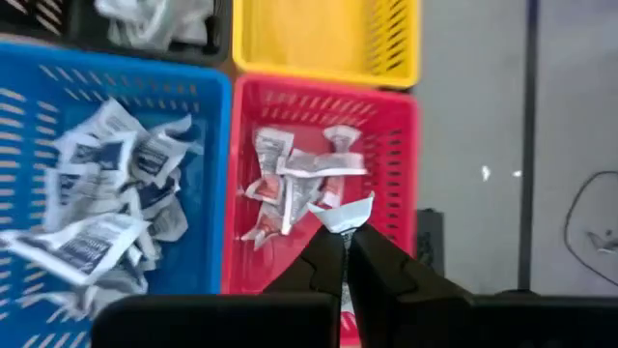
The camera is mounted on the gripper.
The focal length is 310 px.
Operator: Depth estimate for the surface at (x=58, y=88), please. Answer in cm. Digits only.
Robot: 17
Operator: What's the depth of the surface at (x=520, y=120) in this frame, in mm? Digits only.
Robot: 1270
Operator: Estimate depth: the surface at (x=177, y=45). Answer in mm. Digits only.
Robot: 200
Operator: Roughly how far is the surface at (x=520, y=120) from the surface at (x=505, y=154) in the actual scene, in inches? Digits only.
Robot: 7
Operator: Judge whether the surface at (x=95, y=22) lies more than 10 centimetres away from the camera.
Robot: Yes.
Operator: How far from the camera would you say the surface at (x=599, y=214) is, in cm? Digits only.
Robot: 136
